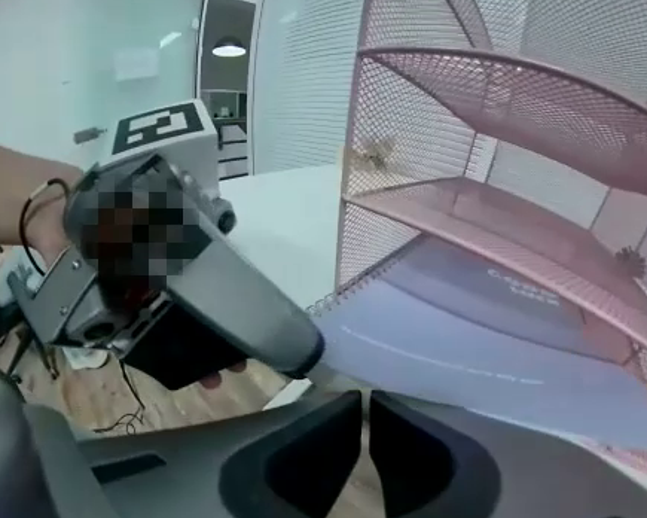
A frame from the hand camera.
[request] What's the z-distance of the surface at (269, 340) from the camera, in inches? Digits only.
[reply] 3.7
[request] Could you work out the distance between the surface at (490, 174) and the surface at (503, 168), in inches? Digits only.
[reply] 1.6
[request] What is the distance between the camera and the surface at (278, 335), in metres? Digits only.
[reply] 0.095
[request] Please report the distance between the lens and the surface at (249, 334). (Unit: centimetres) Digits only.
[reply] 9.0
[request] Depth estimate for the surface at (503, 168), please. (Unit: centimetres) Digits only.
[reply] 46.8
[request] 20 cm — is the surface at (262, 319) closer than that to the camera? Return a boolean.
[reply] true
